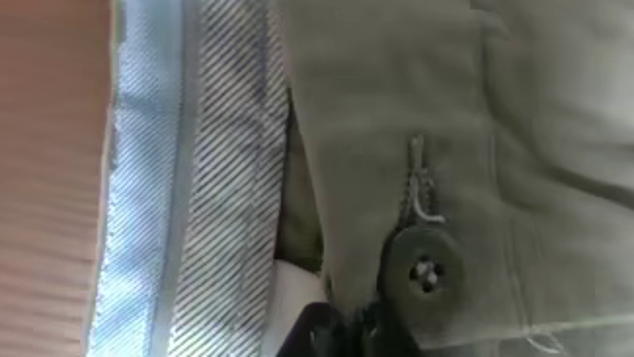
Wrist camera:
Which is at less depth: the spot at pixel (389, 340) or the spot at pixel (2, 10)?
The spot at pixel (389, 340).
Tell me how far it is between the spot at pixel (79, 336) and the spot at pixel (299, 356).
9.7 centimeters.
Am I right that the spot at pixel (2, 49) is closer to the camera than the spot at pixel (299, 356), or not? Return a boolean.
False
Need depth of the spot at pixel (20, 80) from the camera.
14.8 centimeters.
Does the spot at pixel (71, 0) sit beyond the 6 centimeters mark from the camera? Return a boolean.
True
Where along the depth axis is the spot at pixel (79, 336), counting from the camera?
15.5 centimeters.
